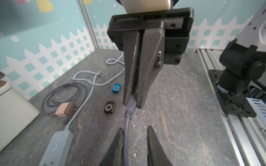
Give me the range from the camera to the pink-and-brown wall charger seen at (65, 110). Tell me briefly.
Close to 30.6 cm.

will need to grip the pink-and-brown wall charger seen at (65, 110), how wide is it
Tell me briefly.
Looks like 5.4 cm.

